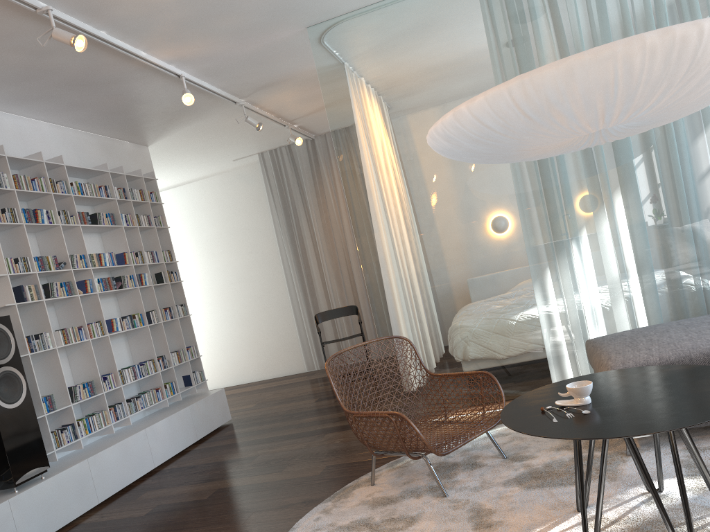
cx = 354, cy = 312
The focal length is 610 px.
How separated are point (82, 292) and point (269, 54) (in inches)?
86.6

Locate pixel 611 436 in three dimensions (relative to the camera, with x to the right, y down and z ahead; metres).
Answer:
(0.75, 0.36, 1.80)

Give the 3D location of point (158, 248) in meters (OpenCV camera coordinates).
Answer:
(-1.77, -0.57, 5.52)

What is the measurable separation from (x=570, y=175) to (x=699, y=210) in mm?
766

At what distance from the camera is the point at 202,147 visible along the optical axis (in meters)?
6.55

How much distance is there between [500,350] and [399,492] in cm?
142

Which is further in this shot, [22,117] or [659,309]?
[22,117]

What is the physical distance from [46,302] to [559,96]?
11.9ft

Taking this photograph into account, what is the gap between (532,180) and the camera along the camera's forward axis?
12.7 ft

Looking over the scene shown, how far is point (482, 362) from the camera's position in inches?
161

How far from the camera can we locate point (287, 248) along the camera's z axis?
24.4 ft

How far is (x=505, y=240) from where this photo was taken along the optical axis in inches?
156

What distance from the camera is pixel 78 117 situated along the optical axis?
4816 millimetres

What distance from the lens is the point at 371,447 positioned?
10.2ft

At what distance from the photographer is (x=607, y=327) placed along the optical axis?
12.7 ft

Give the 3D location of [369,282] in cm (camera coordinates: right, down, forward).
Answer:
(10, -21, 422)

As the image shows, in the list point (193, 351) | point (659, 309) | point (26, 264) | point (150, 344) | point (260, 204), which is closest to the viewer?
point (659, 309)

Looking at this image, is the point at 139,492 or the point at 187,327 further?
the point at 187,327

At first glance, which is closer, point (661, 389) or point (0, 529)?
point (661, 389)

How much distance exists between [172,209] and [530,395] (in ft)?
22.1

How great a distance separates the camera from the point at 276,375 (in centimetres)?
809

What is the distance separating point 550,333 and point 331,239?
3.82m

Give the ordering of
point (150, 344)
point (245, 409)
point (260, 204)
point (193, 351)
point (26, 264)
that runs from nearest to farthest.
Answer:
point (26, 264) → point (150, 344) → point (193, 351) → point (245, 409) → point (260, 204)
